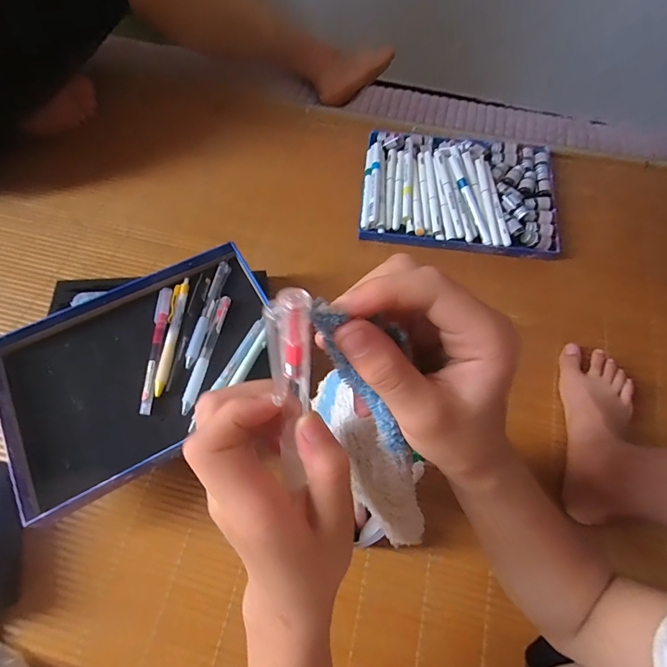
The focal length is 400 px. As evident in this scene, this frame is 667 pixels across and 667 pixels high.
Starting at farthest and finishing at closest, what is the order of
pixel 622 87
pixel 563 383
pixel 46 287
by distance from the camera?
pixel 622 87 > pixel 46 287 > pixel 563 383

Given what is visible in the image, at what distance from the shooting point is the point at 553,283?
537 millimetres

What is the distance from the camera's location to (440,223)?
1.825ft

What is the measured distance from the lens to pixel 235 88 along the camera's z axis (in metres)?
0.698

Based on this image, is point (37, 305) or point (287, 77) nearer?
point (37, 305)

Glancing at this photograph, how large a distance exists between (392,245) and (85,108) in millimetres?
559

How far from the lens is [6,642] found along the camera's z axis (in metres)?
0.364

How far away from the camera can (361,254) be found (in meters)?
0.563

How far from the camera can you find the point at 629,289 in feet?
1.754

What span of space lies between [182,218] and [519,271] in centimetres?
47.7

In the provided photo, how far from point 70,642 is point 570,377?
1.865ft

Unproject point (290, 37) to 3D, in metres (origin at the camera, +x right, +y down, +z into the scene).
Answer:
(-0.072, -0.495, 0.668)

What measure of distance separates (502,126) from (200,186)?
0.501 metres

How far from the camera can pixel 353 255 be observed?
1.844 feet

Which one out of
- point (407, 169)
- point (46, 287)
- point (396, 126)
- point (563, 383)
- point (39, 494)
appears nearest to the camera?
point (39, 494)

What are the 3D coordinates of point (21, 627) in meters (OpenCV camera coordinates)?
(-0.285, 0.269, 0.371)

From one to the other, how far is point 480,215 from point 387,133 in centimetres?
19.8

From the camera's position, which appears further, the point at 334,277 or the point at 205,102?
the point at 205,102

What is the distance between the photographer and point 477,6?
1.286 metres

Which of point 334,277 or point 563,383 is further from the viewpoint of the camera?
point 334,277

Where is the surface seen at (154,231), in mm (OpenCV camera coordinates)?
(-251, -144, 565)

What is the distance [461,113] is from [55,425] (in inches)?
28.81

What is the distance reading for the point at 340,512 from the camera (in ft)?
0.503
